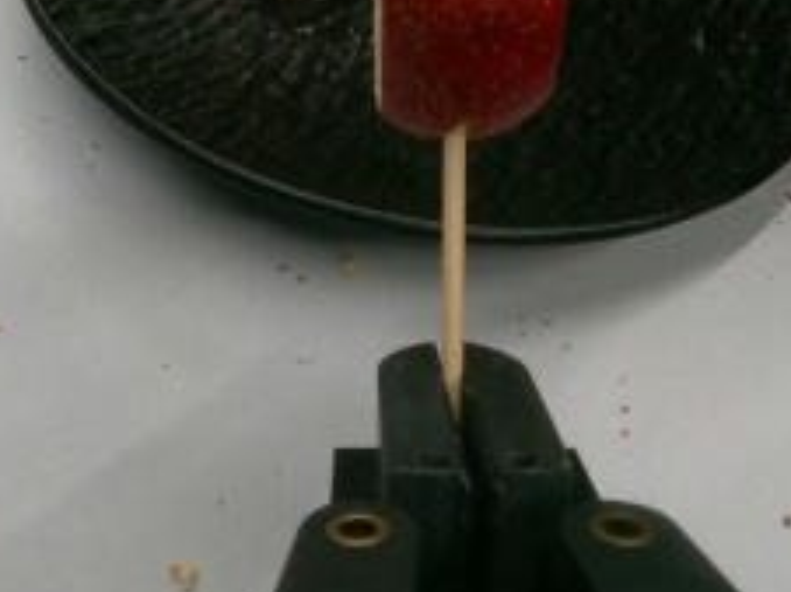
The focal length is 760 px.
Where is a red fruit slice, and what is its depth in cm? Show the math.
Location: (470, 33)
Opposite edges: (376, 42), (561, 42)
Span in pixels = 561 - 376 = 185 px
Real span ≈ 2.2 cm
Depth = focal length * real span / span in pixels = 760 * 2.2 / 185 = 9.0 cm
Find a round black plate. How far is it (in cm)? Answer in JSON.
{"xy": [677, 85], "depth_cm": 18.5}
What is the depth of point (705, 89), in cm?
18.3
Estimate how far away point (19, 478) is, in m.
0.13
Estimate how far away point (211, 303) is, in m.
0.15
